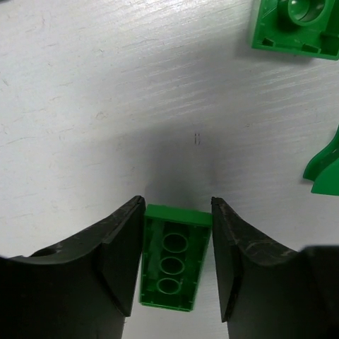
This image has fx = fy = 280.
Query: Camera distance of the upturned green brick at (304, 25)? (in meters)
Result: 0.094 m
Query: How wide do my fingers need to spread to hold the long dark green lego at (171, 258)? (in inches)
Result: 1.2 in
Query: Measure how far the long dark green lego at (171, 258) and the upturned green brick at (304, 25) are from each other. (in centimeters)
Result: 11.8 cm
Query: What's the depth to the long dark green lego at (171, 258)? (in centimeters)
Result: 14.4 cm
